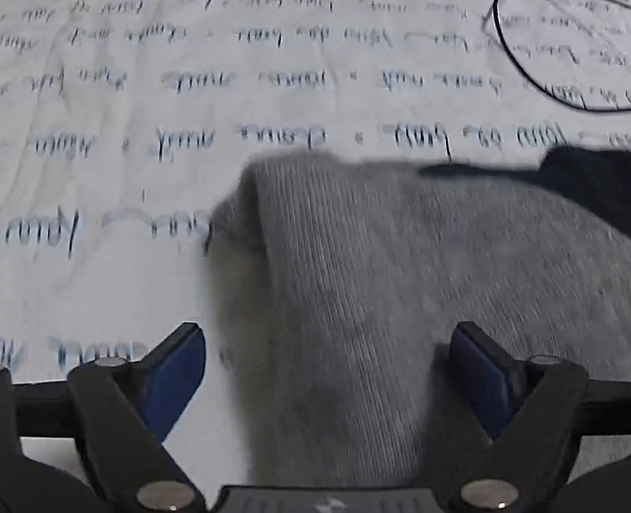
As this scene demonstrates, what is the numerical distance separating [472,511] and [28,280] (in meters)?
0.20

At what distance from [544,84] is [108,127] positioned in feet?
0.97

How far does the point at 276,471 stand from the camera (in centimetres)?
15.2

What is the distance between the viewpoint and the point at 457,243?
18.3cm

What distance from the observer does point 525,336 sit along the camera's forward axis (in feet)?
0.54

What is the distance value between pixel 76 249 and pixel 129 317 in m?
0.04

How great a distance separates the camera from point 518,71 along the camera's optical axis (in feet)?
1.23

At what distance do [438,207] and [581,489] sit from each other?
0.14 meters

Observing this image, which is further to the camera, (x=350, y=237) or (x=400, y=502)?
(x=350, y=237)

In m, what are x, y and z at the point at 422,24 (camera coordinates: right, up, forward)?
(0.086, 0.186, 0.414)

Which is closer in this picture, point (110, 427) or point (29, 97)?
point (110, 427)

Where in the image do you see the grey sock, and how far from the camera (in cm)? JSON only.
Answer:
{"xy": [395, 286], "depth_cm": 16.3}

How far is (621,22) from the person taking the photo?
0.49 metres

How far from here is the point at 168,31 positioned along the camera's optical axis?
1.200 feet

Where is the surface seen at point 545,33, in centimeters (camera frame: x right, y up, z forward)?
(20.6, 19.5, 43.4)

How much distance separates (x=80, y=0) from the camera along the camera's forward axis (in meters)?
0.40

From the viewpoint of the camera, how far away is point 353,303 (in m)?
0.15

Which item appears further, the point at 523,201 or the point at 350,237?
the point at 523,201
